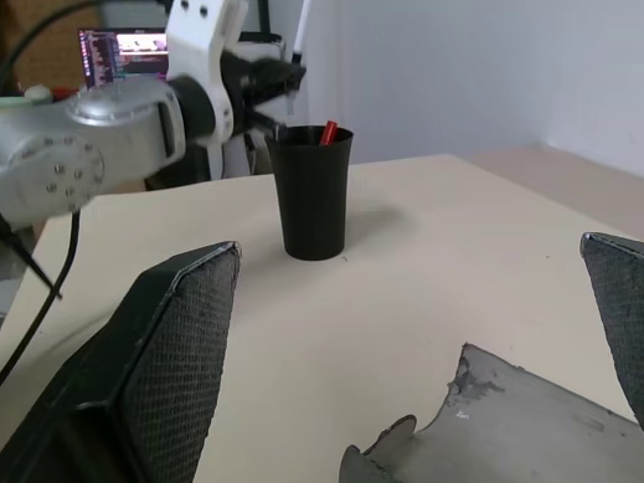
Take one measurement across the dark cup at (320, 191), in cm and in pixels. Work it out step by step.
Physical size: about 6.3 cm
Edges: (277, 191), (346, 191)
Size in the image = 346 - 277 = 69 px
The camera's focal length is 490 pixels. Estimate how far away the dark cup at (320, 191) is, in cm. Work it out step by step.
Distance from the camera = focal length * physical size / size in the image = 490 * 6.3 / 69 = 44.7 cm
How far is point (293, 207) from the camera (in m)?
0.440
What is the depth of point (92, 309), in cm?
37.7
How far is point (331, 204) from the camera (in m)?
0.445
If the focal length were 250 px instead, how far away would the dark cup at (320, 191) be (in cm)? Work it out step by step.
Distance from the camera = focal length * physical size / size in the image = 250 * 6.3 / 69 = 22.8 cm
